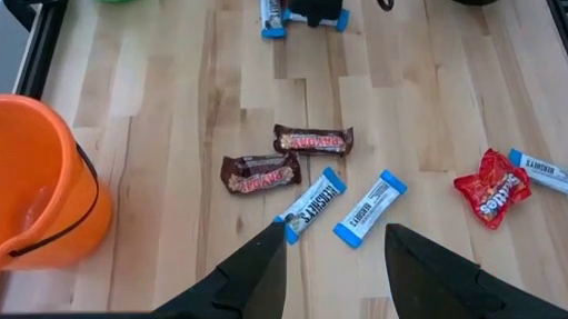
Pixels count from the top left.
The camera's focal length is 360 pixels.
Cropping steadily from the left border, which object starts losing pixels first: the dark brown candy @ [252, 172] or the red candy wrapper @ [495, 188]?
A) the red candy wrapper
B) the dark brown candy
B
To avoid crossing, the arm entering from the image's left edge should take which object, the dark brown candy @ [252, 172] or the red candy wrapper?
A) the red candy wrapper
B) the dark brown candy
B
